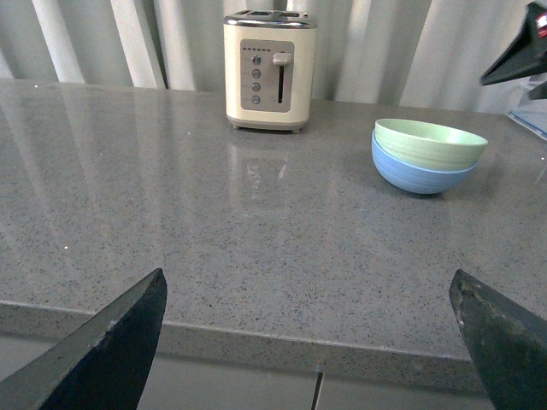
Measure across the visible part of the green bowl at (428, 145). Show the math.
Physical span ≈ 12.0 cm
Edge pixels: (376, 135), (480, 156)
Span in pixels = √((480 - 376)² + (156 - 135)²) = 106 px
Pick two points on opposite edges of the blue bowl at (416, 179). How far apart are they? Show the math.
Physical span ≈ 10.8 cm
Edge pixels: (372, 156), (459, 182)
Span in pixels = √((459 - 372)² + (182 - 156)²) = 91 px
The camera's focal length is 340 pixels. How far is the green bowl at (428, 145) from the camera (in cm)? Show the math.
Distance from the camera = focal length × physical span / span in pixels = 340 × 12.0 / 106 = 38.5 cm
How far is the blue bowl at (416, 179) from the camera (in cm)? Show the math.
Distance from the camera = focal length × physical span / span in pixels = 340 × 10.8 / 91 = 40.4 cm
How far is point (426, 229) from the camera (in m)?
0.375
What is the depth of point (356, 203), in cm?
41.5
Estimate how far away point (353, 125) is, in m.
0.676
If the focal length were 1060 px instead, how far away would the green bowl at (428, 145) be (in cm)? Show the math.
Distance from the camera = focal length × physical span / span in pixels = 1060 × 12.0 / 106 = 120.0 cm
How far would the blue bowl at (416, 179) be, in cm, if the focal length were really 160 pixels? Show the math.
Distance from the camera = focal length × physical span / span in pixels = 160 × 10.8 / 91 = 19.0 cm
